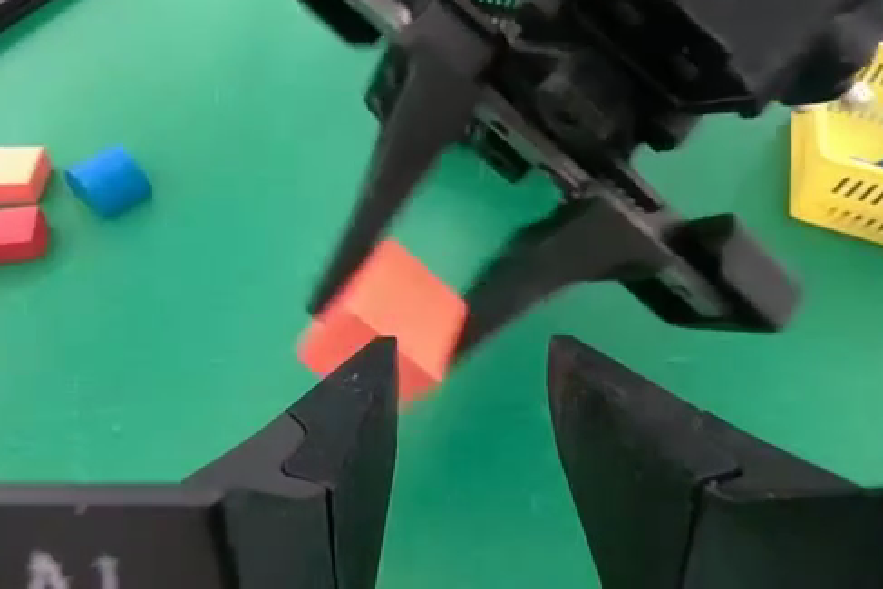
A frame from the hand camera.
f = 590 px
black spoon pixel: not in view
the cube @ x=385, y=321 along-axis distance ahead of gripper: 35 mm
